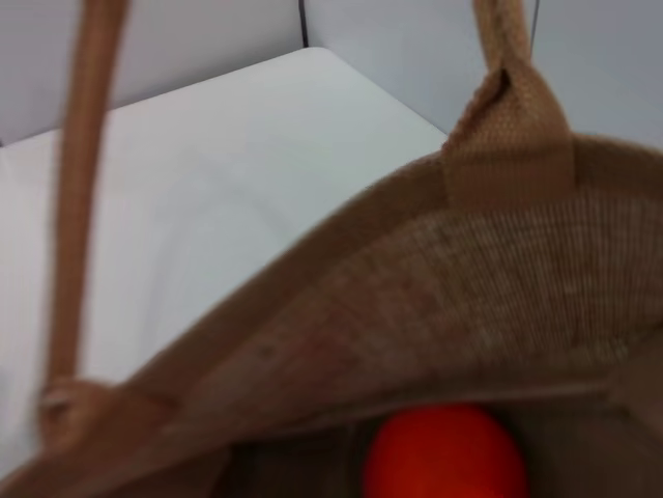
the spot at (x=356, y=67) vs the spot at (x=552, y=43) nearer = The spot at (x=552, y=43)
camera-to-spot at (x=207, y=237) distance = 56.3 cm
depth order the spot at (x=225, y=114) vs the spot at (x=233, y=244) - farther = The spot at (x=225, y=114)
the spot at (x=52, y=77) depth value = 68.6 cm
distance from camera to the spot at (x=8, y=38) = 63.9 cm
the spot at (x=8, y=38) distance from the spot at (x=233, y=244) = 33.0 cm
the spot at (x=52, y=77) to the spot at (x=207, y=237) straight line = 28.8 cm
